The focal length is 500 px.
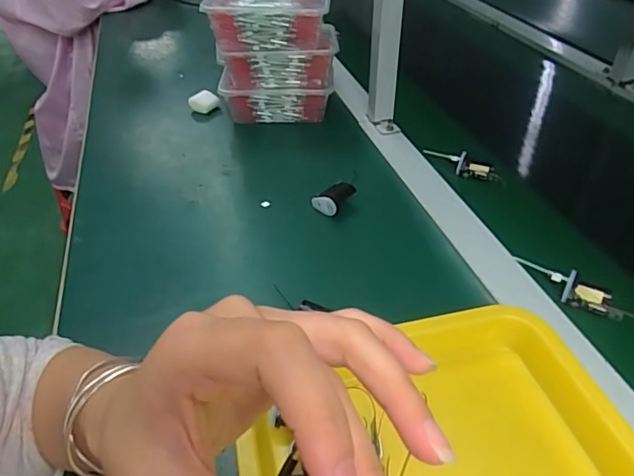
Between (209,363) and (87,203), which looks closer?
(209,363)

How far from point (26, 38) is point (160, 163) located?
31.37 inches

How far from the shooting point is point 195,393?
141mm

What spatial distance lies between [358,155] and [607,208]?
0.460m

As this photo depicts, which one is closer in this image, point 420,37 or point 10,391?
point 10,391

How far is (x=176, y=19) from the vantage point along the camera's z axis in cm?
112.7

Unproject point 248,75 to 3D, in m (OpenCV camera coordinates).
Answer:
(-0.096, -0.227, 0.694)

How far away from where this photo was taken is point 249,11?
0.621m

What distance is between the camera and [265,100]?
71.0cm

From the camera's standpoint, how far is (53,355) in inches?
12.03

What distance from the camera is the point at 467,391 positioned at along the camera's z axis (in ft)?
1.276

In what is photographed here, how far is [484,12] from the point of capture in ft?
3.670

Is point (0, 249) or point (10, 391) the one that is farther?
point (0, 249)

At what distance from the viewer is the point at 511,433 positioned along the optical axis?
0.363 metres

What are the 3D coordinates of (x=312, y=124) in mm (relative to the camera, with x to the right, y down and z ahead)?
(-6, -167, 733)

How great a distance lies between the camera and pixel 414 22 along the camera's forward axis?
53.43 inches

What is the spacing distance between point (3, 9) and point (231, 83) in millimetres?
778

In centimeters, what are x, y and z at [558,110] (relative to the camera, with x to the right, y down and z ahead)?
(44.0, -23.2, 90.4)

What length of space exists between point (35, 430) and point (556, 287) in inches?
17.58

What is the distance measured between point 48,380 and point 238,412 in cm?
17.1

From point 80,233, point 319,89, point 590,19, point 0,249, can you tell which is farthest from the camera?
point 0,249

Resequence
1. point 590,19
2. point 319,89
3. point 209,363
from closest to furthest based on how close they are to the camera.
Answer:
point 209,363
point 319,89
point 590,19

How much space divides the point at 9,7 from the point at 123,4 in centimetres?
24.8
